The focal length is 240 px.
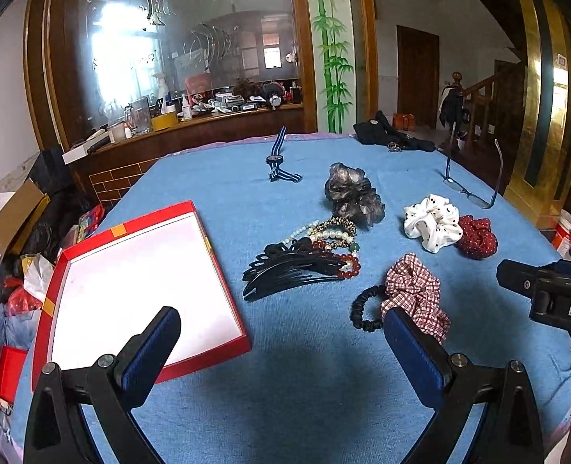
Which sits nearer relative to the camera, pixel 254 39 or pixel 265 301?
pixel 265 301

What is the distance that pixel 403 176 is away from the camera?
463mm

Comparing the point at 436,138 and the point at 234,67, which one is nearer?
the point at 234,67

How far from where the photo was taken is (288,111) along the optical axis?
819 mm

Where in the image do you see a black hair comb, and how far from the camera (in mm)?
(289, 271), 245 mm

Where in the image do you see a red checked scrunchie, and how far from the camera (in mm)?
(418, 290), 191 mm

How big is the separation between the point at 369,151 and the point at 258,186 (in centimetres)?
33.5

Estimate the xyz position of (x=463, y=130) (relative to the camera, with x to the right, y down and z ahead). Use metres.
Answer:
(2.361, -1.364, 2.319)

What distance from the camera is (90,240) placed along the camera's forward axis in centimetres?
30.3

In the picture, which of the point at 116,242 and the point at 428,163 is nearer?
the point at 116,242

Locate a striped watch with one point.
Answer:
[279,162]

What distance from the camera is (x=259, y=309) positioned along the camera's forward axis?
23.5 centimetres

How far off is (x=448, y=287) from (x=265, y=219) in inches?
10.74

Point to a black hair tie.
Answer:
(365, 308)

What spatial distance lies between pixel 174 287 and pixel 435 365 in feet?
0.87

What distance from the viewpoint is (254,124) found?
82.5cm

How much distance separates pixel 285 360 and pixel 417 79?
508.8 centimetres

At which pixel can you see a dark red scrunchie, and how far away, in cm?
[476,238], 24.7 cm

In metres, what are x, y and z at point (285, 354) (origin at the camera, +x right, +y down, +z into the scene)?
(0.000, 0.108, 0.192)

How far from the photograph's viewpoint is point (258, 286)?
0.752ft

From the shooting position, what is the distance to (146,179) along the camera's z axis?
0.57 m

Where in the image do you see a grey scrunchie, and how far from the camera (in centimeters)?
(353, 195), 33.1 centimeters

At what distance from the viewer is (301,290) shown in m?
0.25
